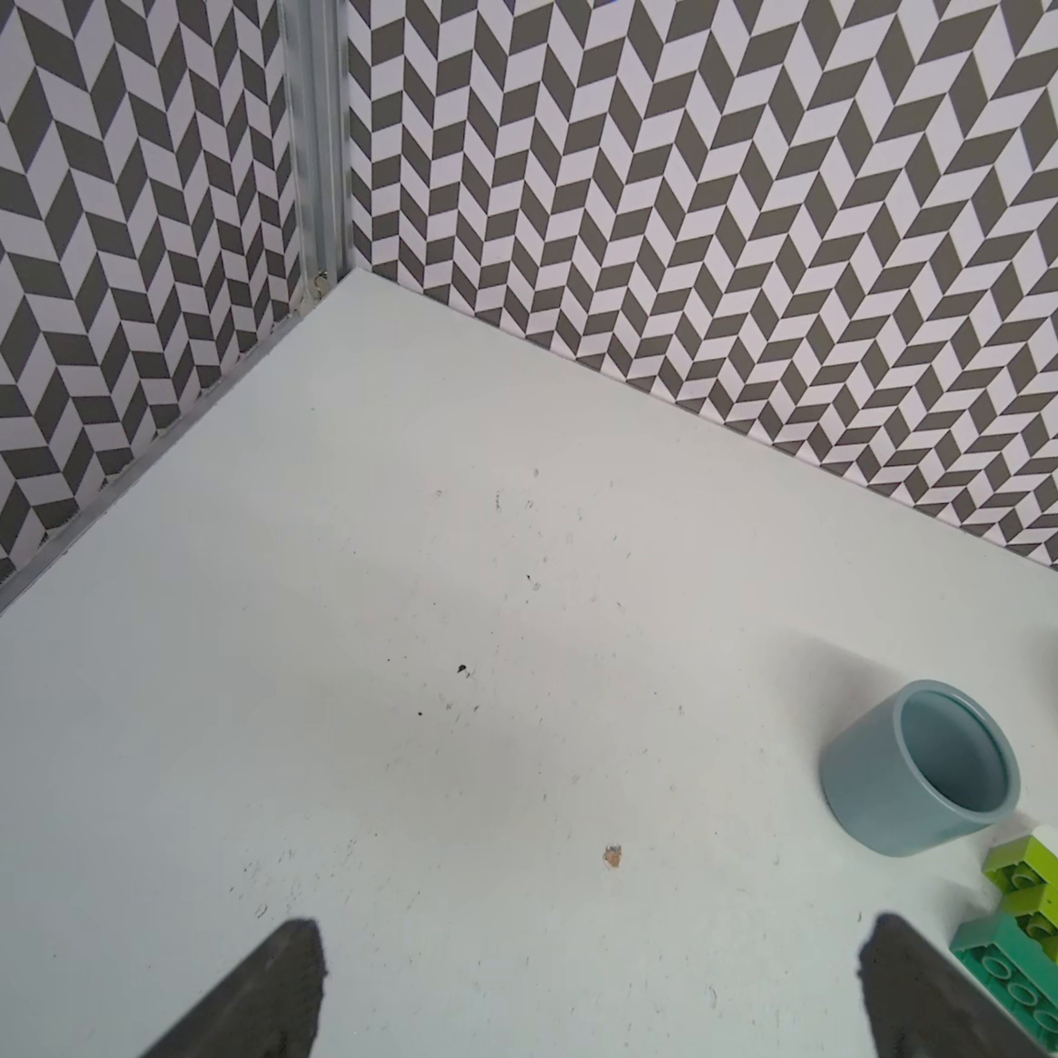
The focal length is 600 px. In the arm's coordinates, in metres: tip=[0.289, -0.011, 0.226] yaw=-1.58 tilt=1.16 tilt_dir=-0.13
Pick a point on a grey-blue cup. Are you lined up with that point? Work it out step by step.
Grey-blue cup: at (917, 774)
Where the gripper would land if lowered straight down: (424, 1037)
Error right in the picture ~ 0.226 m
Error up in the picture ~ 0.104 m
Picture right, in the arm's axes = (cos(yaw), sin(yaw)) = (cos(-1.58), sin(-1.58)) = (-0.009, -1.000)
Picture up, in the arm's axes = (-sin(yaw), cos(yaw)) = (1.000, -0.009)
Move = error right * picture right + error up * picture up = 0.226 * (-0.009, -1.000) + 0.104 * (1.000, -0.009) = (0.102, -0.227) m
New position = tip + move = (0.289, -0.011) + (0.102, -0.227) = (0.391, -0.238) m
Length of the move = sqrt(0.102**2 + (-0.227)**2) = 0.249 m
Lined up (within 0.02 m)? 0.249 >= 0.02, so no
